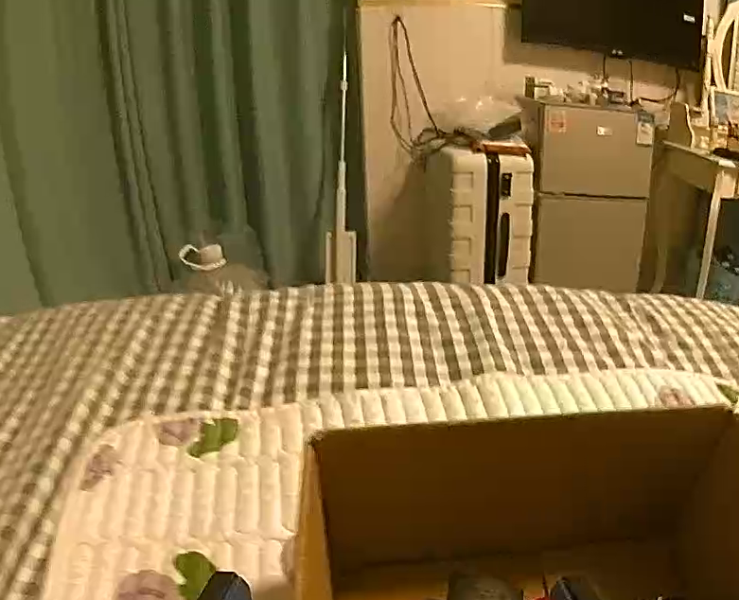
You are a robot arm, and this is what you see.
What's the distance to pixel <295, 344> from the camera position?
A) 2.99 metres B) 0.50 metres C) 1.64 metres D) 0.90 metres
B)
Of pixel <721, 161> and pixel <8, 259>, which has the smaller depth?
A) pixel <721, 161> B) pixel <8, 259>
B)
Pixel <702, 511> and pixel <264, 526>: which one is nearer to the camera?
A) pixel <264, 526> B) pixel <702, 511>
B)
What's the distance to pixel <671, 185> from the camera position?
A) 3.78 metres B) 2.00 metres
B)
